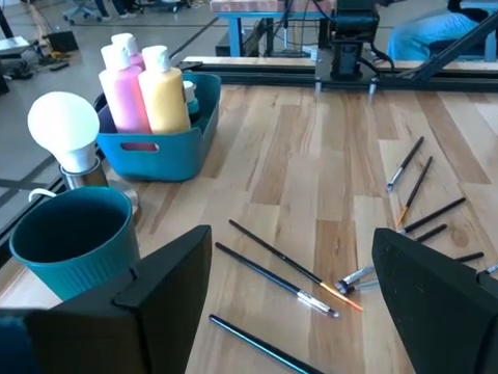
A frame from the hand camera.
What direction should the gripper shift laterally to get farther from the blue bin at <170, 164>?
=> right
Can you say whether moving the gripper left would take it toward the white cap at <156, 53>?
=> yep
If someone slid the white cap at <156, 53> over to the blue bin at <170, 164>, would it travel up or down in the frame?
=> down
